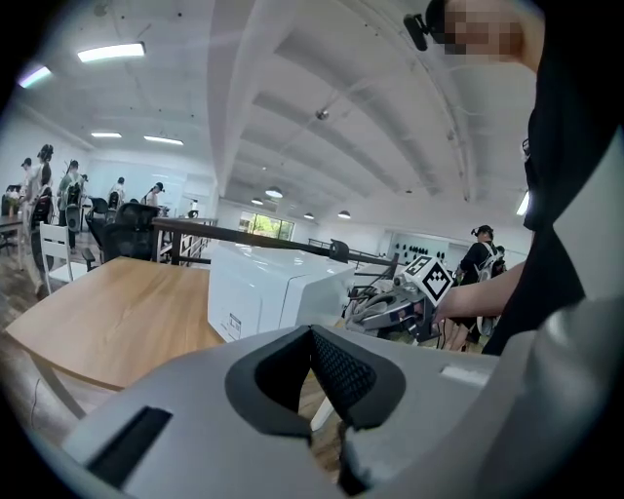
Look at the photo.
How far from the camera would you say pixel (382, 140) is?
The picture puts pixel (382, 140) at a depth of 8.7 feet.
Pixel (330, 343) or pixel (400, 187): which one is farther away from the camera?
Of pixel (330, 343) and pixel (400, 187), the one with the larger depth is pixel (400, 187).
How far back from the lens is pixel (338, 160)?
From the look of it, pixel (338, 160) is 12.4 feet from the camera.
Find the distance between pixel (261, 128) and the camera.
Measured from the camera, pixel (261, 128) is 9.2 feet away.
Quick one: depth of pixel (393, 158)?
Along the camera's viewing axis, pixel (393, 158) is 10.2 feet out.
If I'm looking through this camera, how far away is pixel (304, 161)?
From the viewpoint of this photo, pixel (304, 161) is 13.1 feet away.
